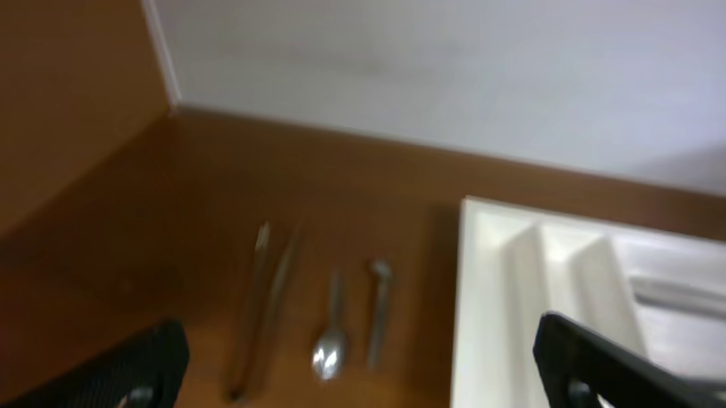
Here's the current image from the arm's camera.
claw tip to the spoon at (329, 349) distance - 30.1 cm
